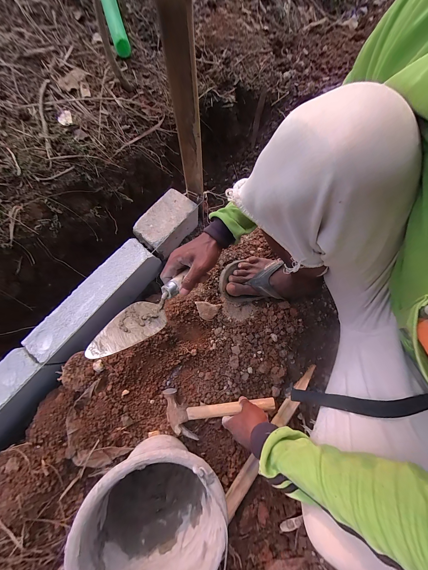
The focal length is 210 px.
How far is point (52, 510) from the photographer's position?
17.89 inches

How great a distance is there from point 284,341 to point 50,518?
64.4 cm

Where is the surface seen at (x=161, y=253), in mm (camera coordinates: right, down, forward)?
(-150, -91, 608)

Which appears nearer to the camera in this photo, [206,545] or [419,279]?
[419,279]

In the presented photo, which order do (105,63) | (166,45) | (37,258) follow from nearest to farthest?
(166,45)
(37,258)
(105,63)

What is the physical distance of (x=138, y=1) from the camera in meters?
0.62

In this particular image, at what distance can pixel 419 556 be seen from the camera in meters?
0.19

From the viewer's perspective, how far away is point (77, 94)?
53.9cm

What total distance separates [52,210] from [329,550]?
0.77 metres

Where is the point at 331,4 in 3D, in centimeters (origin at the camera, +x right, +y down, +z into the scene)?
(52.7, -126.2, 94.6)

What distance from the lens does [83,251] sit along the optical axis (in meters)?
0.60

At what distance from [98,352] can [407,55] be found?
46.3cm

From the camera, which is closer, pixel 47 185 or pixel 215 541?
pixel 215 541

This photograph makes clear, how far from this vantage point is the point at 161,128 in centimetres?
58.0

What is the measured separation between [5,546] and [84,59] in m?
1.14

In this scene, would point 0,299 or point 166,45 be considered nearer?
point 166,45

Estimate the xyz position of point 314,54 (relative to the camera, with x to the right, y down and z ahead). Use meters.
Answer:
(0.355, -0.817, 0.745)

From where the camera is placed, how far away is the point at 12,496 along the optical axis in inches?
16.88

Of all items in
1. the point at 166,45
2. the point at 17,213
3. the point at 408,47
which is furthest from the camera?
the point at 17,213

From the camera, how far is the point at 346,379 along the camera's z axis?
355 millimetres

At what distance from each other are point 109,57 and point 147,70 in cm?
13.6

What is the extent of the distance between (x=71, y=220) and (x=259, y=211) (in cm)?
50.8

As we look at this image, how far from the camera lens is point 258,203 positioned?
218mm
